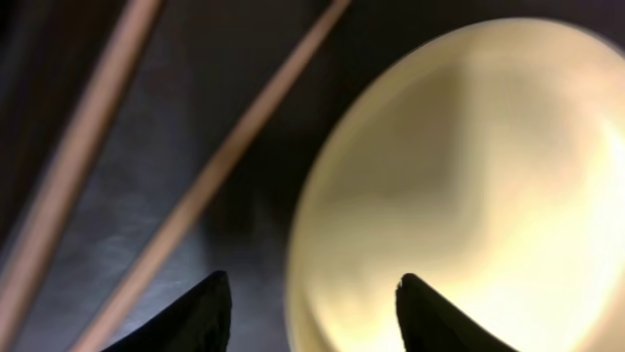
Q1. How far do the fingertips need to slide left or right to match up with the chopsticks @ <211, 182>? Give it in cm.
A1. 3.6 centimetres to the left.

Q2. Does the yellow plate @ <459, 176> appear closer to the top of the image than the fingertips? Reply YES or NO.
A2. YES.

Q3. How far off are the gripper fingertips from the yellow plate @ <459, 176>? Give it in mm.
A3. Approx. 81 millimetres.

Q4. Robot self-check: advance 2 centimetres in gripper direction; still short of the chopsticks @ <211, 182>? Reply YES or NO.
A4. YES.

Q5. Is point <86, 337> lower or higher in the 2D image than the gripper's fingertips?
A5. Lower.

